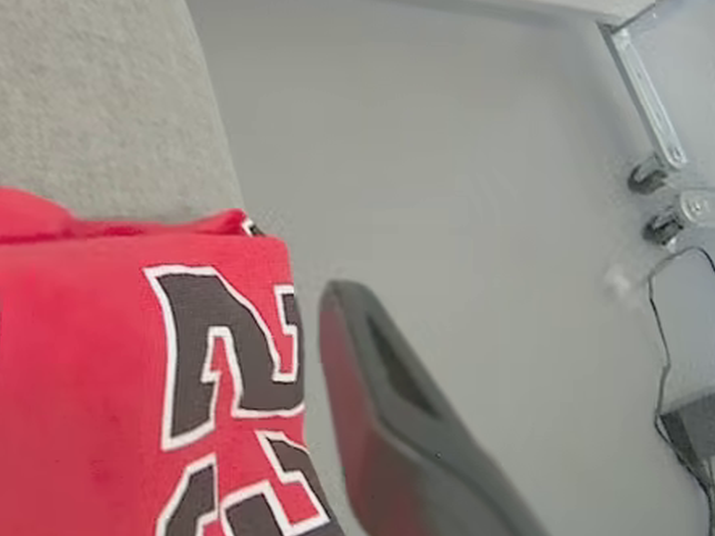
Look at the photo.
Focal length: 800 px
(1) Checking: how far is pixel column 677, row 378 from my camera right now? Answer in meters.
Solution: 1.045 m.
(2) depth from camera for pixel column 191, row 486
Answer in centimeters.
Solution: 17.9 cm.
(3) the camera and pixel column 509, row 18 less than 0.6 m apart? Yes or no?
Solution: No.
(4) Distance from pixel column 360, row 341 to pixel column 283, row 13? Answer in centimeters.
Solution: 84.3 cm.
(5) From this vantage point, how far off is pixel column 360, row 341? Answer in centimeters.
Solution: 10.0 cm.
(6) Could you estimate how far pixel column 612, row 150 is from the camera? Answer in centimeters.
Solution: 116.8 cm.
